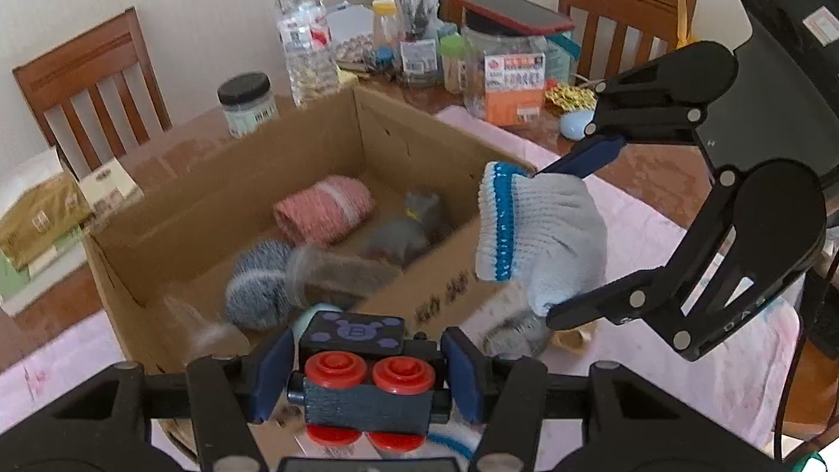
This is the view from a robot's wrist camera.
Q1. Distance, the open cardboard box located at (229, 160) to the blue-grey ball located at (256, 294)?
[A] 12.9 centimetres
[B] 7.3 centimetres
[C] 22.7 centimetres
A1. A

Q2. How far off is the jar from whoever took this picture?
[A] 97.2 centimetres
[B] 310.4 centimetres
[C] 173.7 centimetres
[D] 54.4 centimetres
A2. D

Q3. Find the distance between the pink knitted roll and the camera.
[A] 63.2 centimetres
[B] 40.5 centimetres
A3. B

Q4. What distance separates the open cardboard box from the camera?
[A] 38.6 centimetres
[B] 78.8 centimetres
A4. A

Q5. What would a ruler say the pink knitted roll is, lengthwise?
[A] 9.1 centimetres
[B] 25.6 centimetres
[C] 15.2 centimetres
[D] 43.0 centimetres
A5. A

